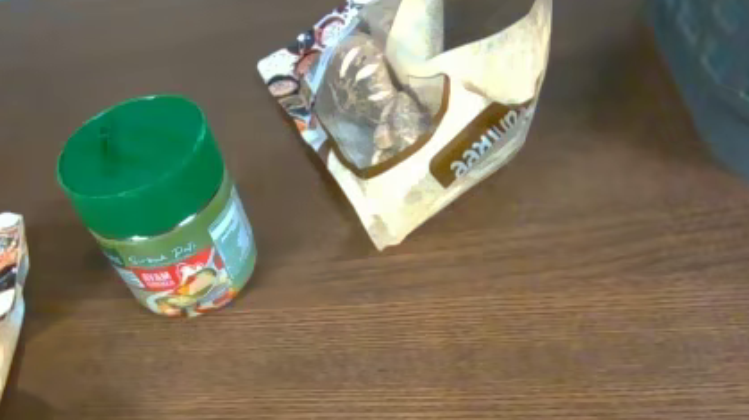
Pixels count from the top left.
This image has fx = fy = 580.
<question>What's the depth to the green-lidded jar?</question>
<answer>Relative to the camera, the green-lidded jar sits at a depth of 227 millimetres.</answer>
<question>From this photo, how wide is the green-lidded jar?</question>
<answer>From the image, the width of the green-lidded jar is estimated at 62 millimetres.</answer>
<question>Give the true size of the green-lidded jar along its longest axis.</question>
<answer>Physically, the green-lidded jar is about 100 millimetres in length.</answer>
